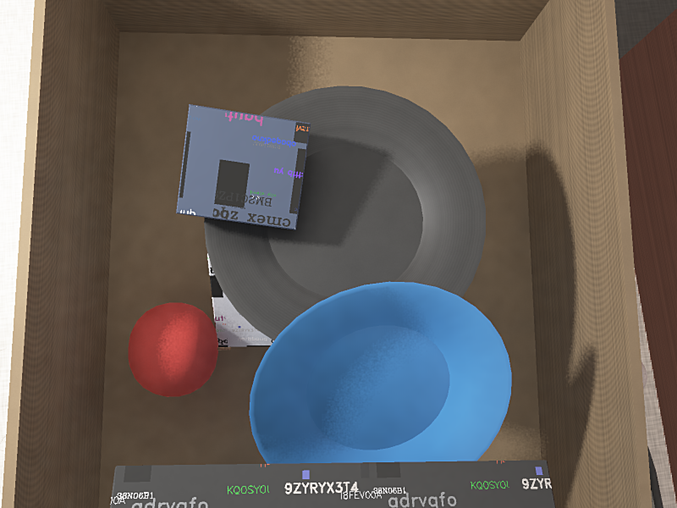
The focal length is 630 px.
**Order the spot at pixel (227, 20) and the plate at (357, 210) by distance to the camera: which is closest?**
the plate at (357, 210)

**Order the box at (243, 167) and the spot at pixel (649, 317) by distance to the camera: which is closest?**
the box at (243, 167)

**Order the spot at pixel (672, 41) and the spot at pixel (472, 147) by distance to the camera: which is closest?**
the spot at pixel (472, 147)

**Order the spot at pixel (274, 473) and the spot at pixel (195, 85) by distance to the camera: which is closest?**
the spot at pixel (274, 473)

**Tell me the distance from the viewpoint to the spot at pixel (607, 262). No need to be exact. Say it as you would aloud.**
forty-four centimetres

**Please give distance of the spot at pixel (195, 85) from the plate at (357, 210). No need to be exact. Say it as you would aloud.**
twenty-three centimetres

